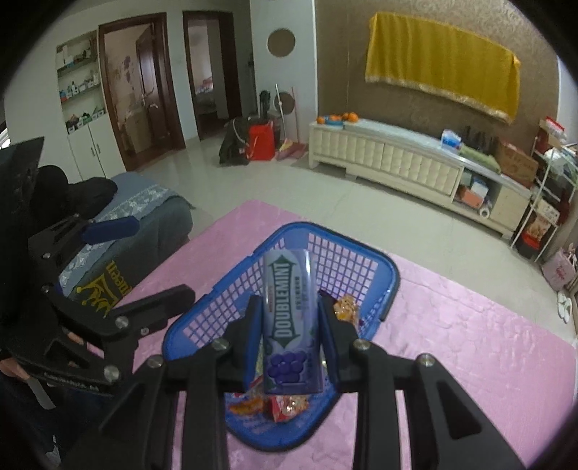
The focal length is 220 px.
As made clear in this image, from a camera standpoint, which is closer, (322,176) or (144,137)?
(322,176)

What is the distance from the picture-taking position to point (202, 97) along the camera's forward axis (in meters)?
3.138

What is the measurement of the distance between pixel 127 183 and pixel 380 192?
1.511 metres

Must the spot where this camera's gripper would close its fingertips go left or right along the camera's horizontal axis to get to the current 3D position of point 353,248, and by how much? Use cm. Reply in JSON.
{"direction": "right", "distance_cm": 8.3}

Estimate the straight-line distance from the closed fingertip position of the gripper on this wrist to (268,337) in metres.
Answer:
0.031

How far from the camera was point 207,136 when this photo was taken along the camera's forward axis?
2731mm

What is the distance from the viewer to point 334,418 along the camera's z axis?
237mm

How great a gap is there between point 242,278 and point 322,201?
118.2cm

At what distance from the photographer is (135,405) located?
4.7 cm

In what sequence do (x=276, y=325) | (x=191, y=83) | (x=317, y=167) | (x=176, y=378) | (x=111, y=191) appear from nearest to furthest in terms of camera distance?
(x=176, y=378) < (x=276, y=325) < (x=111, y=191) < (x=317, y=167) < (x=191, y=83)

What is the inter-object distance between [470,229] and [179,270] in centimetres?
159.6

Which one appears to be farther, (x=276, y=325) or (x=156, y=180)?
(x=156, y=180)

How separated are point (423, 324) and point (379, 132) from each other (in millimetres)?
1286

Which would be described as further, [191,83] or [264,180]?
[191,83]

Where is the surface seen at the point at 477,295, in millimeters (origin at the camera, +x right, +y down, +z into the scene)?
(408, 107, 344)

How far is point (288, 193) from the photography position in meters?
1.449

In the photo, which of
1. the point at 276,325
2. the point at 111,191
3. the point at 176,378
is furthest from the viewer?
the point at 111,191

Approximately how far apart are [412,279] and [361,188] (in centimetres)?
118.5

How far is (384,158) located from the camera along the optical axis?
4.256ft

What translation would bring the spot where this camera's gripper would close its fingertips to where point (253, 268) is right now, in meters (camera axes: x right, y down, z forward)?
(-0.047, -0.010, 0.138)

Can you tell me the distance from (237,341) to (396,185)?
1556 mm

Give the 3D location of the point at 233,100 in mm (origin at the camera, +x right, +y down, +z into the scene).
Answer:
(-877, -2265, 2796)

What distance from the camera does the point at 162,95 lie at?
1.987m

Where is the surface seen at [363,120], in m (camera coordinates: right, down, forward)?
(0.548, -0.947, 1.401)

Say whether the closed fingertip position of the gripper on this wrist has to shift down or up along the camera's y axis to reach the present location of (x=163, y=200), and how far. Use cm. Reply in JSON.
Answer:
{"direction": "up", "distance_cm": 19.6}

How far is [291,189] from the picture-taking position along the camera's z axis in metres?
1.478

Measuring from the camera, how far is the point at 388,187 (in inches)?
57.44
